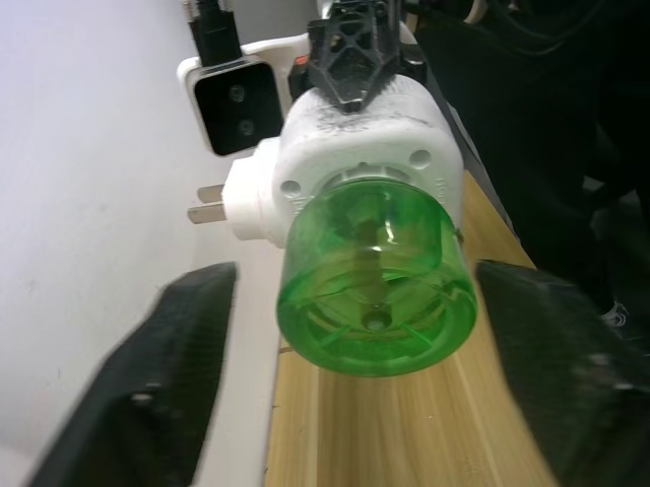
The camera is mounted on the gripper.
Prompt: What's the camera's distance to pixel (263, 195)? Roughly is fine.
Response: Approx. 12 cm.

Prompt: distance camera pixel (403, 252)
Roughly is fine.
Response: Approx. 9 cm.

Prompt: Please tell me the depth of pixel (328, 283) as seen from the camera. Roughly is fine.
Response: Approx. 9 cm.

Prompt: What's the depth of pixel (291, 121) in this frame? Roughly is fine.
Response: Approx. 12 cm.

